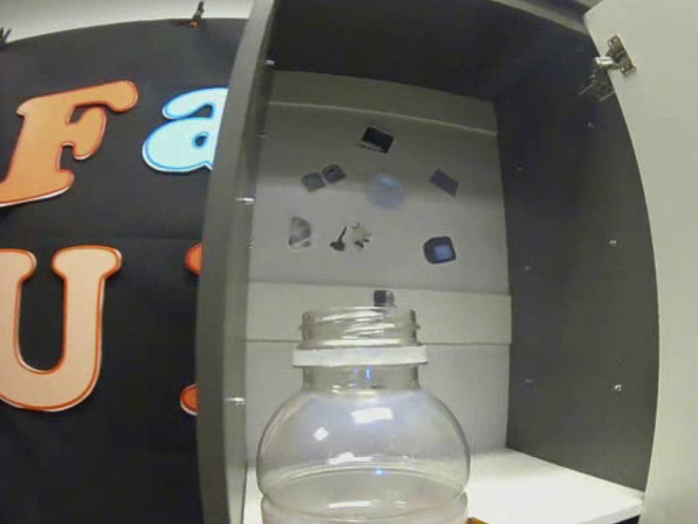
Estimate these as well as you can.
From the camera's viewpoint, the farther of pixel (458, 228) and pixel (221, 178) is pixel (458, 228).
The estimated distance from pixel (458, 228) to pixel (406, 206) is 0.076 m.
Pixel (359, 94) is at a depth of 0.599 m.
